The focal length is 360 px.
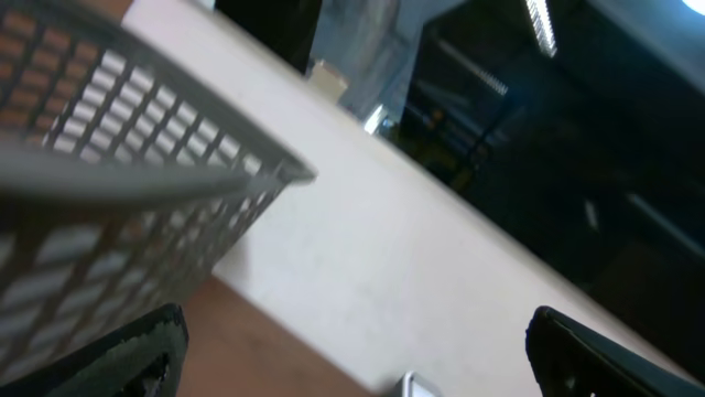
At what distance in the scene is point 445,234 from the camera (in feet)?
2.09

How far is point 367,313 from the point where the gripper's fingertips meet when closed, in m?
0.59

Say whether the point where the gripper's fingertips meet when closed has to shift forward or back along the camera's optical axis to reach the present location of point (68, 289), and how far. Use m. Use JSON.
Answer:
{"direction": "forward", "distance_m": 0.064}

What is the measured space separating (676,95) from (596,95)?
0.33 metres

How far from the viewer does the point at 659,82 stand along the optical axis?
1.49 m

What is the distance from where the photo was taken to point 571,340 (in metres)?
0.07

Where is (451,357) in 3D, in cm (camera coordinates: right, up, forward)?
(17.7, -29.4, 65.9)

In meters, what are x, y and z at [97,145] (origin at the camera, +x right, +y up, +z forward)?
(-0.332, 0.069, 0.456)

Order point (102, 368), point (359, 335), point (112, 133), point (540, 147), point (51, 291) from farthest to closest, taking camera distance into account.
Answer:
point (540, 147) → point (359, 335) → point (112, 133) → point (51, 291) → point (102, 368)

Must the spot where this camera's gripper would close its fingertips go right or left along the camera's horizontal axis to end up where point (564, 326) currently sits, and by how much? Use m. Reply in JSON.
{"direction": "right", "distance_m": 0.047}

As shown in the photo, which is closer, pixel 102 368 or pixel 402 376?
pixel 102 368

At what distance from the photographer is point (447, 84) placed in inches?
57.24

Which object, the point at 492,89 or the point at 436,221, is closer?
the point at 436,221

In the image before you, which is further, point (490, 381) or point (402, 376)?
point (490, 381)

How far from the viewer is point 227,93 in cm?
62.8

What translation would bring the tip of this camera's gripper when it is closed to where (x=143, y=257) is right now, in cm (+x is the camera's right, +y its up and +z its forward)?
(-12.4, -0.1, 11.4)

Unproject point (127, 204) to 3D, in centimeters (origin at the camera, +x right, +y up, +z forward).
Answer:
(-7.3, -0.2, 11.3)

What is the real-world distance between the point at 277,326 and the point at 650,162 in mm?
1599

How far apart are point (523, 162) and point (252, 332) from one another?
4.099ft

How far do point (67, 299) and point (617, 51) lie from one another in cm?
194.9

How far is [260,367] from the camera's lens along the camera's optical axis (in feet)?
1.69

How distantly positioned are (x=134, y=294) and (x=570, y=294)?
677 millimetres

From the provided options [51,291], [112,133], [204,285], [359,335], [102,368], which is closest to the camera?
[102,368]

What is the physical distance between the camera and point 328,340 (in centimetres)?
66.2

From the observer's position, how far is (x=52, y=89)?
0.39 meters

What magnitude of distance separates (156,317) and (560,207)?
1556mm

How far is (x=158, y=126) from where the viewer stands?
1.506 feet
